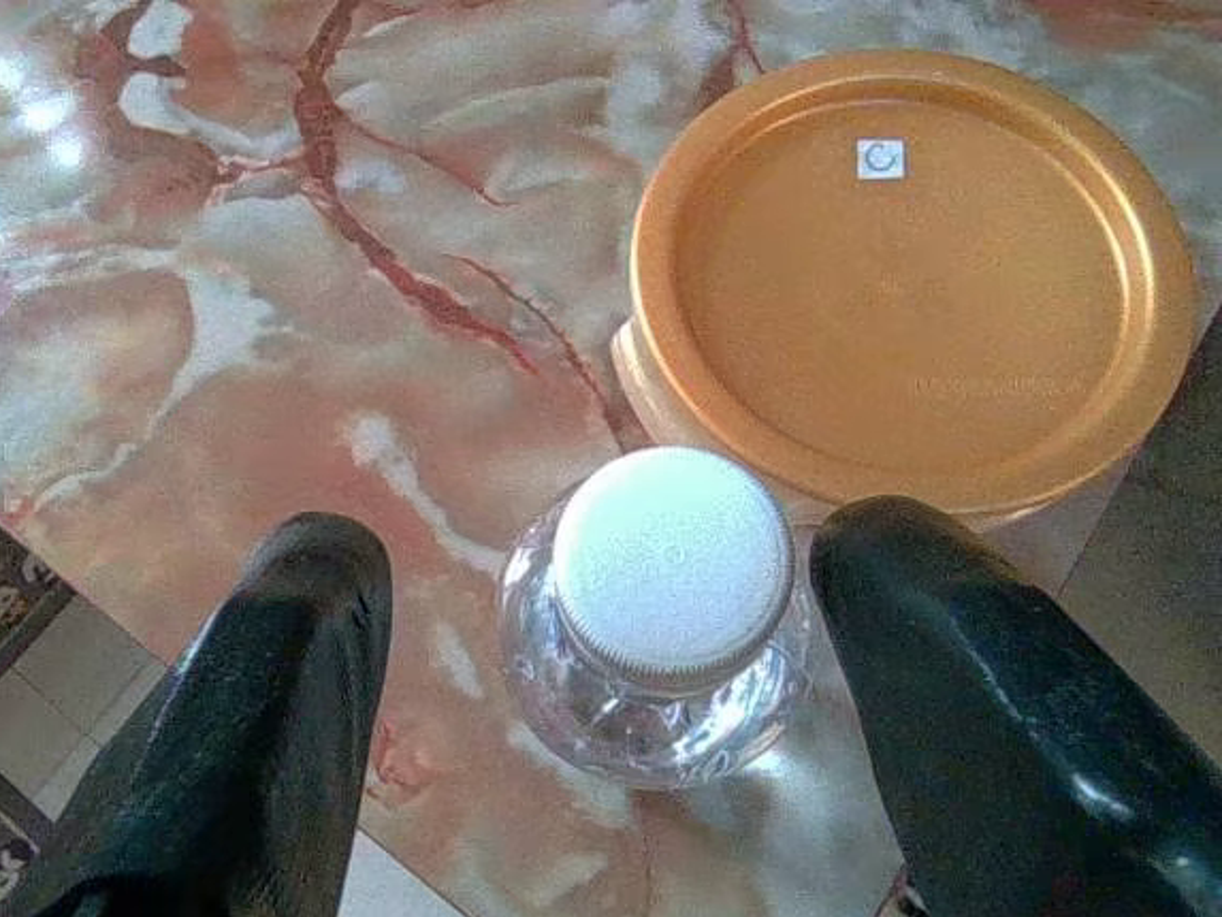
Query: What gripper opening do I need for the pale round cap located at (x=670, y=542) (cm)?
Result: Approx. 2.7 centimeters.
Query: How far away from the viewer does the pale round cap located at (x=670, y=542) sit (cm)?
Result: Approx. 9.8 centimeters.
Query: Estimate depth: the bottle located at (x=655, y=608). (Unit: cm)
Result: Approx. 9.7 centimeters.
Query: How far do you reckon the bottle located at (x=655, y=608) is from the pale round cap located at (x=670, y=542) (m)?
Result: Approx. 0.008 meters.
